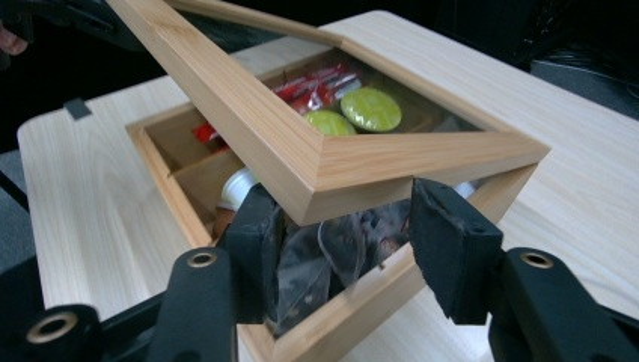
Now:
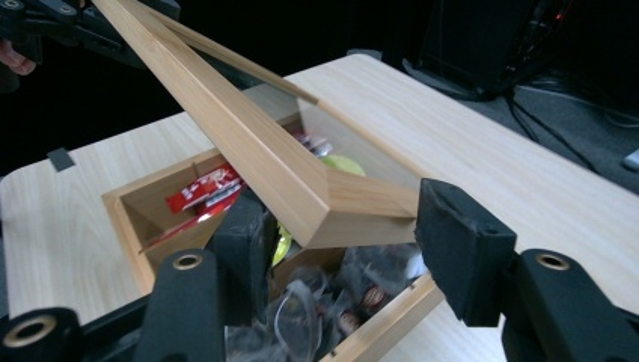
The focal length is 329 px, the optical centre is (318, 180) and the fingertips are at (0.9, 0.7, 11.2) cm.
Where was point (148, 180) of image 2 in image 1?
[174, 111]
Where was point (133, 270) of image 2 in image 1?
[162, 192]
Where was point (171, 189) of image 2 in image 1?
[196, 122]
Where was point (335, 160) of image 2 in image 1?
[364, 95]
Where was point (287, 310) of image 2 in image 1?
[328, 227]
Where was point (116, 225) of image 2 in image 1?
[142, 153]
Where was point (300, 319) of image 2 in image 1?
[343, 237]
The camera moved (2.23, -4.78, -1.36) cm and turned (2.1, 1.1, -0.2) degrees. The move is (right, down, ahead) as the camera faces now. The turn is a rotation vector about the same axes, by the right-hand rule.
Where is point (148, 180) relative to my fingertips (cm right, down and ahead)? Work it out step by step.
Same point in image 1: (174, 111)
Lens distortion: small
Without the rotation = (174, 111) rotated by (-2.1, -1.1, 0.2) degrees = (168, 122)
Disparity in y = 122 - 180 = -58 px
Pixels from centre = 122 - 180 = -58 px
Depth = (focal length × move down - pixels from centre × move ahead) / disparity = (329 × (-4.78) - (-58) × (-1.36)) / (-58) = (-1572.62 - 78.88) / (-58) = -1651.5 / (-58) = 28.5 cm
Right of the camera = (x - centre x) × depth / focal length = (148 - 318) × 28.5 / 329 = -14.7 cm
Down from the camera = (y - centre y) × depth / focal length = (180 - 180) × 28.5 / 329 = 0.0 cm
From the fingertips = (right, down, depth) - fingertips = (-14.7, 0.0, 28.5) - (0.9, 0.7, 11.2) = (-15.6, -0.7, 17.3) cm
If I closed now, would that point be between the fingertips? no
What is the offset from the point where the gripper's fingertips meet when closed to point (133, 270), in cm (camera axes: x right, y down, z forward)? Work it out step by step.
Same point in image 1: (162, 192)
Lens distortion: small
Without the rotation = (162, 192) rotated by (-2.1, -1.1, 0.2) degrees = (154, 204)
Disparity in y = 204 - 270 = -66 px
Pixels from centre = 204 - 180 = 24 px
Depth = (focal length × move down - pixels from centre × move ahead) / disparity = (329 × (-4.78) - 24 × (-1.36)) / (-66) = (-1572.62 - (-32.64)) / (-66) = -1539.98 / (-66) = 23.3 cm
Right of the camera ≈ -13.3 cm
Down from the camera ≈ 6.4 cm
From the fingertips = (right, down, depth) - fingertips = (-13.3, 6.4, 23.3) - (0.9, 0.7, 11.2) = (-14.2, 5.7, 12.1) cm
If I closed now, would that point be between the fingertips? no
